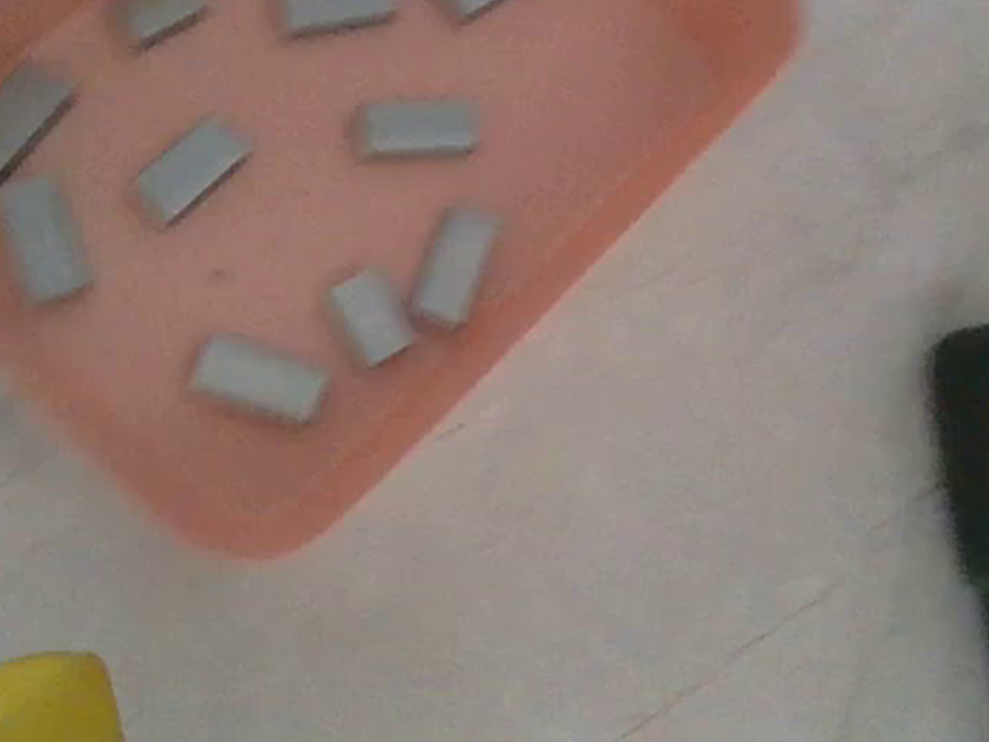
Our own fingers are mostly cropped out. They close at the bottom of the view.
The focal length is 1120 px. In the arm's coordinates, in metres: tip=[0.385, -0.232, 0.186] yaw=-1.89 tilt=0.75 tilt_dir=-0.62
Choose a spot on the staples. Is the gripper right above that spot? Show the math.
Staples: pixel (419, 126)
Going straight down, the gripper lands at: (358, 632)
Error right in the picture ~ 0.008 m
Error up in the picture ~ 0.114 m
Picture right, in the arm's axes = (cos(yaw), sin(yaw)) = (cos(-1.89), sin(-1.89)) = (-0.314, -0.949)
Picture up, in the arm's axes = (-sin(yaw), cos(yaw)) = (0.949, -0.314)
Move = error right * picture right + error up * picture up = 0.008 * (-0.314, -0.949) + 0.114 * (0.949, -0.314) = (0.106, -0.043) m
Target = tip + move = (0.385, -0.232) + (0.106, -0.043) = (0.491, -0.275) m
Length of the move = sqrt(0.106**2 + (-0.043)**2) = 0.114 m
Lined up (within 0.02 m)? 0.114 >= 0.02, so no
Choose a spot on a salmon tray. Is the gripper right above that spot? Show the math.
Salmon tray: pixel (265, 484)
Going straight down, the gripper lands at: (358, 632)
Error right in the picture ~ -0.022 m
Error up in the picture ~ 0.031 m
Picture right, in the arm's axes = (cos(yaw), sin(yaw)) = (cos(-1.89), sin(-1.89)) = (-0.314, -0.949)
Picture up, in the arm's axes = (-sin(yaw), cos(yaw)) = (0.949, -0.314)
Move = error right * picture right + error up * picture up = -0.022 * (-0.314, -0.949) + 0.031 * (0.949, -0.314) = (0.036, 0.011) m
Target = tip + move = (0.385, -0.232) + (0.036, 0.011) = (0.421, -0.221) m
Length of the move = sqrt(0.036**2 + 0.011**2) = 0.038 m
Lined up (within 0.02 m)? 0.038 >= 0.02, so no
